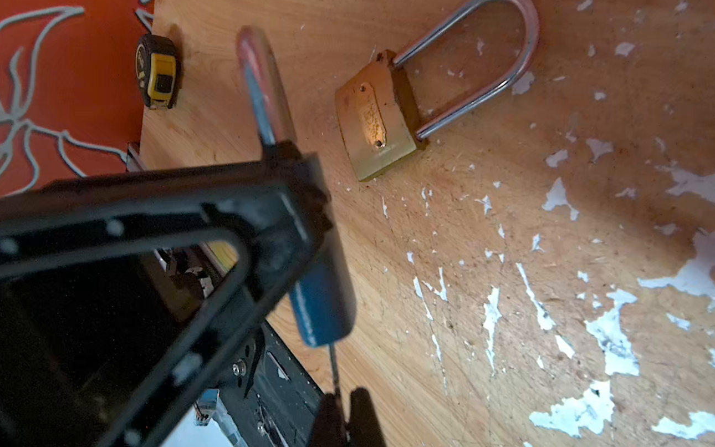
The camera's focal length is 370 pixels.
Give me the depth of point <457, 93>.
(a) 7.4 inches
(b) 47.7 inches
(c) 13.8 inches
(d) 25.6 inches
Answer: (a)
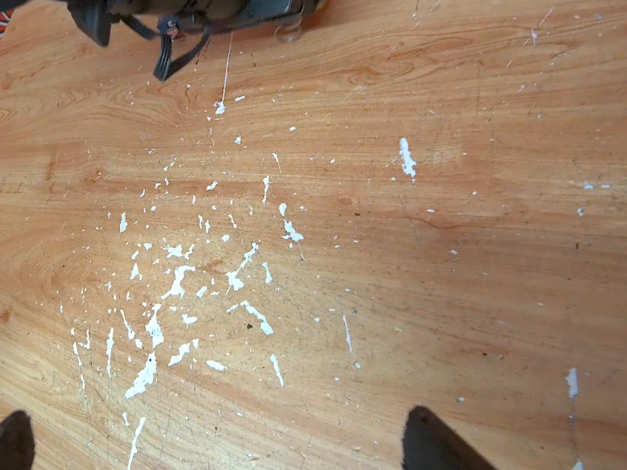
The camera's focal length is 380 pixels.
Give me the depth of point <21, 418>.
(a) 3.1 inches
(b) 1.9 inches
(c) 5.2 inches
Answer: (a)
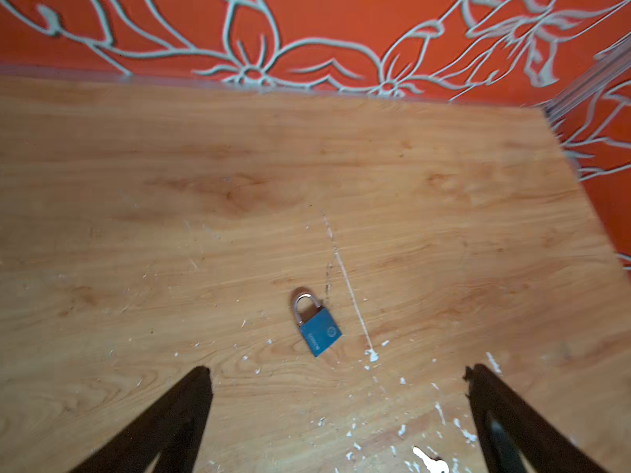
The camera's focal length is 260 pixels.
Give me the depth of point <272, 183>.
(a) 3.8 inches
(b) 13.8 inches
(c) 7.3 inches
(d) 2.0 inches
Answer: (b)
